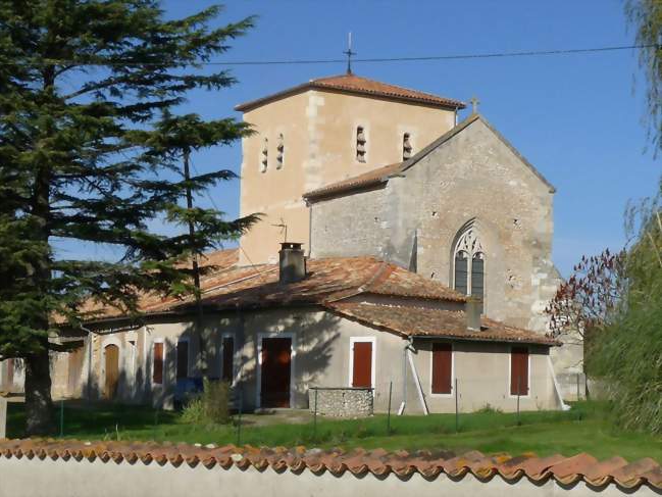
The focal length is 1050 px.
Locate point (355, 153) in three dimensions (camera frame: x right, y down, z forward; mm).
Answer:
(975, -3779, 41782)

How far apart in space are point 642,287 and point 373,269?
1508cm

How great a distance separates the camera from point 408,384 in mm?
29595

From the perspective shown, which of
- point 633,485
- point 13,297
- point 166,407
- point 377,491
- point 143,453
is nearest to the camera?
point 633,485

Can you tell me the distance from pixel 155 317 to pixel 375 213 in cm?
883

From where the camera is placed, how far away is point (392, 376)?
97.9ft

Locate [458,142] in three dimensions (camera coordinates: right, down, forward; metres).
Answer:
(4.59, -3.82, 37.78)

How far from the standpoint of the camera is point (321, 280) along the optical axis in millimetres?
34219

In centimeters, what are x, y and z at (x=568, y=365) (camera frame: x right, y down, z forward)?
(896, 442, 3954)

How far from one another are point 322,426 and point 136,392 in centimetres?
1599

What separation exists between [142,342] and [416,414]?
525 inches

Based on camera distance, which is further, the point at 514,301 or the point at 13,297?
the point at 514,301

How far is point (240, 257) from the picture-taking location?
4544 cm

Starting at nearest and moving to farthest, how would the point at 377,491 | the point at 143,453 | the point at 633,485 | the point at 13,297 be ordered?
the point at 633,485
the point at 377,491
the point at 143,453
the point at 13,297

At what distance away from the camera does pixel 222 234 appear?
77.9 feet

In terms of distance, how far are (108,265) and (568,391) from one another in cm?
2180

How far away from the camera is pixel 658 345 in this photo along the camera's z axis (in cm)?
1744

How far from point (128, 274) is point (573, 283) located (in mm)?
20806

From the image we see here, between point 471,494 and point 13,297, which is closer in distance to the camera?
point 471,494

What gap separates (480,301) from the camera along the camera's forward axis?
32127mm

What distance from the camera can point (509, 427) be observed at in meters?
24.7

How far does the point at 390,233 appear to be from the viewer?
36.2 meters

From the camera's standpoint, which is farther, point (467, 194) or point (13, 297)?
point (467, 194)
